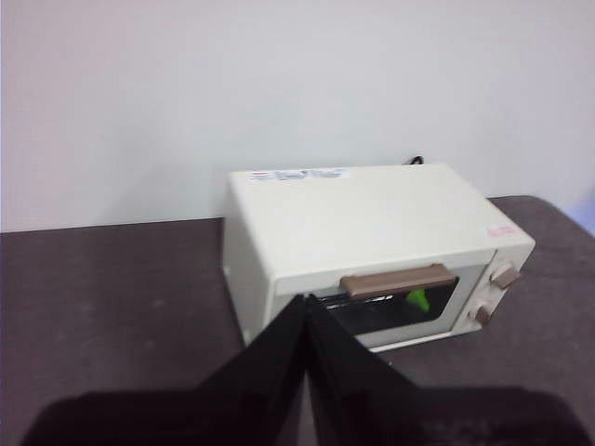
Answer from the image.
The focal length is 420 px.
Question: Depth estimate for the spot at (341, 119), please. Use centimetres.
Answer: 78 centimetres.

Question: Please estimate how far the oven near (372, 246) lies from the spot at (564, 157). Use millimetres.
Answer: 839 millimetres.

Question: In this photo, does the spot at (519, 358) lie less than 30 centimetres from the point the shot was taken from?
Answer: No.

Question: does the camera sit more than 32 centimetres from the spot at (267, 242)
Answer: Yes.

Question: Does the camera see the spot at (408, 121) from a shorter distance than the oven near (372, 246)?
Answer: No.

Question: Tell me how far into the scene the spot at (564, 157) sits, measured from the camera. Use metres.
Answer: 1.06 metres.

